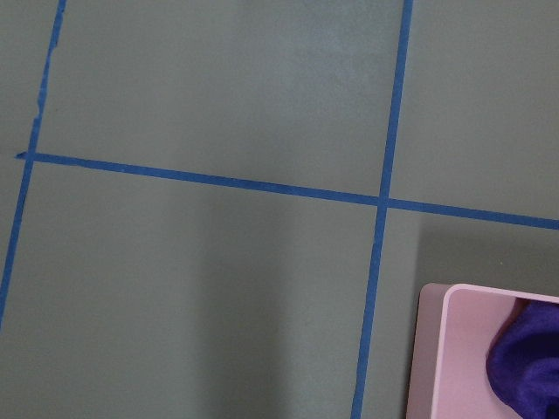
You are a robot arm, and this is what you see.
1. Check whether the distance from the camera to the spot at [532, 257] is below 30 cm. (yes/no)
No.
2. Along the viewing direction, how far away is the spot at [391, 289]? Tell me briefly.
Around 42.5 cm.
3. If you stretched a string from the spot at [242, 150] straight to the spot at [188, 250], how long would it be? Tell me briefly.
It comes to 12.6 cm.
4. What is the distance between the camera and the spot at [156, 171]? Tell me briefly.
45.4 cm from the camera.
